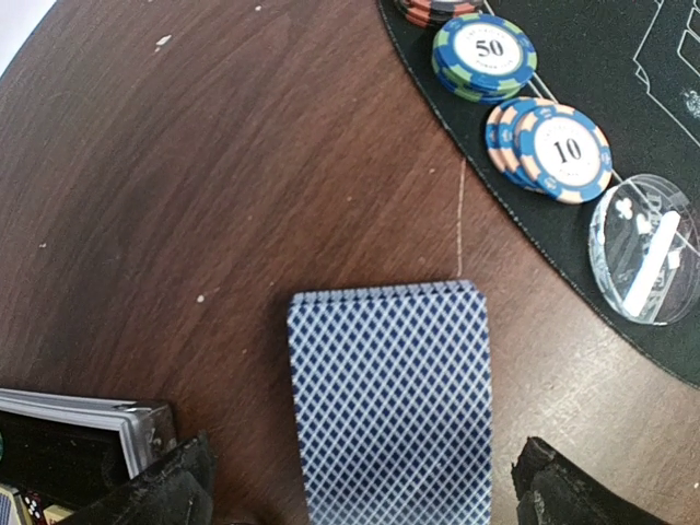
Query: how far the black mat at <569, 33> from the point at <409, 82>
1: 24.4 cm
2: 14.6 cm
3: 40.5 cm
4: 8.8 cm
Result: 4
Query: how far the point at <125, 463> from the wooden table at <219, 197>
1: 10.9 cm
2: 19.0 cm
Result: 1
Query: how far the point at <636, 451> from the point at <127, 464>
1: 3.0 cm
2: 5.7 cm
3: 20.1 cm
4: 10.7 cm
Result: 3
Query: how far the point at <324, 428> from the point at <483, 136>
1: 12.0 cm
2: 25.7 cm
3: 5.6 cm
Result: 1
Query: Give the depth of the black mat at <569, 33> relative to the camera.
1: 13.1 cm
2: 20.0 cm
3: 5.6 cm
4: 8.6 cm
Result: 1
Query: Distance from camera: which is greater, the point at <125, 463> or the wooden table at <219, 197>?
1: the wooden table at <219, 197>
2: the point at <125, 463>
Result: 1
Query: How far into the scene is the point at <329, 294>, counting from the camera?
1: 12.1 cm
2: 5.7 cm
Result: 1
